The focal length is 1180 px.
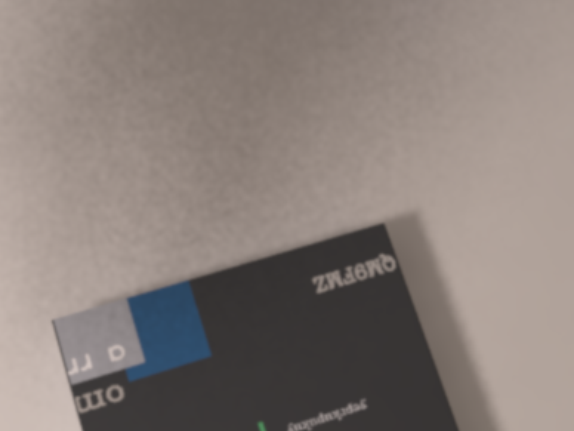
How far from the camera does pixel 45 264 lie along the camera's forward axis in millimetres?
538

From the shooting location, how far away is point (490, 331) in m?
0.543

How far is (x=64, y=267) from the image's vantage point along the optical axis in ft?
1.766

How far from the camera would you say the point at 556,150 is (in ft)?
1.881

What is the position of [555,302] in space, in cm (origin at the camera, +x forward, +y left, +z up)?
(54.9, -12.7, -4.1)

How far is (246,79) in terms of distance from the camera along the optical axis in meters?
0.573

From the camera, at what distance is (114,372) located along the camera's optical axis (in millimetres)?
510

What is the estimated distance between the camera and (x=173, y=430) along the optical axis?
50.5 cm

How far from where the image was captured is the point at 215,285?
20.68 inches

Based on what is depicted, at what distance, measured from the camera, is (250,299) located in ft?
1.720
